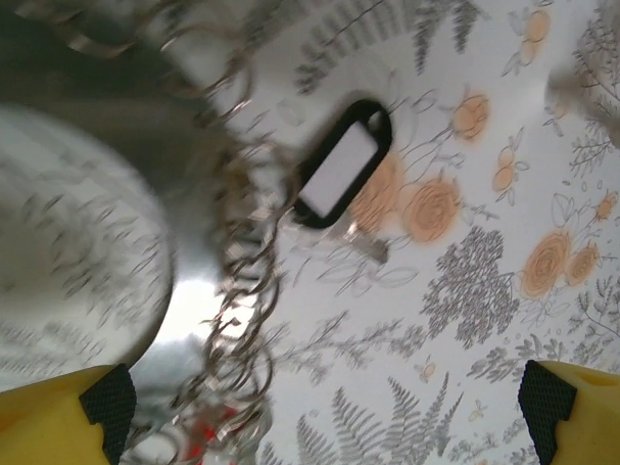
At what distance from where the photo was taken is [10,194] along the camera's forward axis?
0.095 m

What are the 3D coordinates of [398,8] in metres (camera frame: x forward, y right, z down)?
(0.124, 0.028, -0.070)

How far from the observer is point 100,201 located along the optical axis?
0.104 m

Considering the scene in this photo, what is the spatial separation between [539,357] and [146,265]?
258 millimetres

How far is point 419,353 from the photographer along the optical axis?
0.194 metres

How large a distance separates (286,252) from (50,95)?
0.257 ft

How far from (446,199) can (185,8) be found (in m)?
0.118

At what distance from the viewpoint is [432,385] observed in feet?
0.689

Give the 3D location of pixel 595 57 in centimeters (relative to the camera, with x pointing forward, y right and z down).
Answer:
(17.8, 13.1, -8.0)

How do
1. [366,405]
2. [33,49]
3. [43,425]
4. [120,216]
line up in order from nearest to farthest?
[43,425] < [33,49] < [120,216] < [366,405]

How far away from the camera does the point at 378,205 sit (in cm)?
14.9

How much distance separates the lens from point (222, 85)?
4.25 inches

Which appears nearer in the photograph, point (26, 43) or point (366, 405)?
point (26, 43)

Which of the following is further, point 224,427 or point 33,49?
point 224,427

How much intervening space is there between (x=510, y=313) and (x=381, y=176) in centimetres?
13.4

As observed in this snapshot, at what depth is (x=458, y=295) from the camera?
0.630 ft

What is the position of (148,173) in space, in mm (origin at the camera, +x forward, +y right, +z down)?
(107, -43, -16)

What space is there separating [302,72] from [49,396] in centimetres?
10.0

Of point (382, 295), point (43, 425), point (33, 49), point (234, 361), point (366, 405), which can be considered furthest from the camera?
point (366, 405)

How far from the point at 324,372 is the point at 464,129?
0.114 meters

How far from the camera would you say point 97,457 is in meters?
0.082

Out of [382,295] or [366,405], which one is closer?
[382,295]

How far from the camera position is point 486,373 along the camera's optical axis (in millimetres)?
233
